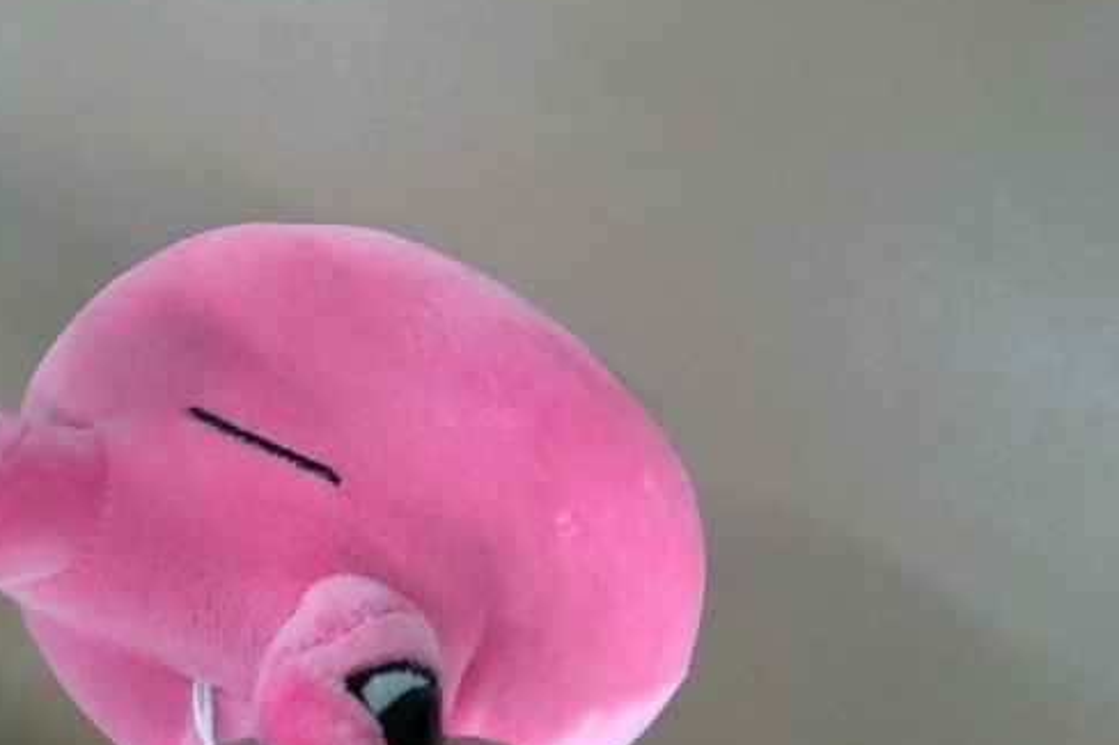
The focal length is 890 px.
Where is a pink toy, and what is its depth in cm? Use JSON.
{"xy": [303, 461], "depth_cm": 16.5}
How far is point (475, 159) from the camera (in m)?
0.580
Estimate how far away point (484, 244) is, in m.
0.581
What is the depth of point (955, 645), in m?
0.504
